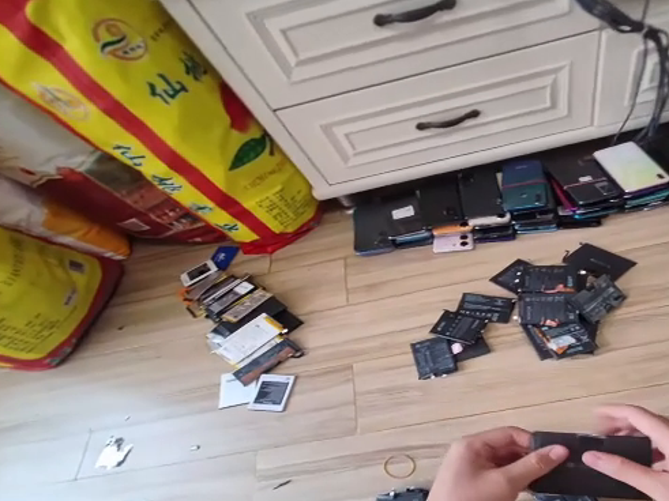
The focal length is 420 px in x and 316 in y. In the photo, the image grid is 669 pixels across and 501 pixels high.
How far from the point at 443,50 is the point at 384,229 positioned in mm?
355

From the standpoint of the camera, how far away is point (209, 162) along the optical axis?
79.1 centimetres

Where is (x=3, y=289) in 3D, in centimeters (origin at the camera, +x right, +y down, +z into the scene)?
(-52.5, 10.1, 88.4)

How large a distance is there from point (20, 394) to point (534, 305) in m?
0.986

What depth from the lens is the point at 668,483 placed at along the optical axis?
0.212 meters

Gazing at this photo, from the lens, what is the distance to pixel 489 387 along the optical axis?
54.4cm

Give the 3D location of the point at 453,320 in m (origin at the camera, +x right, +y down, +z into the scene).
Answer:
(0.183, 0.140, 0.636)

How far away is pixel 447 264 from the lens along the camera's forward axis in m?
0.751

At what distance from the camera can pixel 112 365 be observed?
94.4 cm

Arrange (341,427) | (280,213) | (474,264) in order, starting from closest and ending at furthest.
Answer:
1. (341,427)
2. (474,264)
3. (280,213)

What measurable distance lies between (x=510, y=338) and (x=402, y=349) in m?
0.174

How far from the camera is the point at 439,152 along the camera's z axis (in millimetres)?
803

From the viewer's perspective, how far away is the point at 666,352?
47.2 cm

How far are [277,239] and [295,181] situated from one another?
0.532 ft

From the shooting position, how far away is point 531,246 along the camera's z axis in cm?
70.1

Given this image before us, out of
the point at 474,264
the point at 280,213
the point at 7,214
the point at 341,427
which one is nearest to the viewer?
the point at 341,427

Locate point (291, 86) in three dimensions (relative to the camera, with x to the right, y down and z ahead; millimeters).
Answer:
(-45, -304, 735)

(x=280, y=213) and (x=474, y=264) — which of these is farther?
(x=280, y=213)

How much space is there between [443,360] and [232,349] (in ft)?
1.239

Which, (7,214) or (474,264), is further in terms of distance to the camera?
(7,214)

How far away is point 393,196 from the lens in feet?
2.901

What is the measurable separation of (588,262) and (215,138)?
628 millimetres
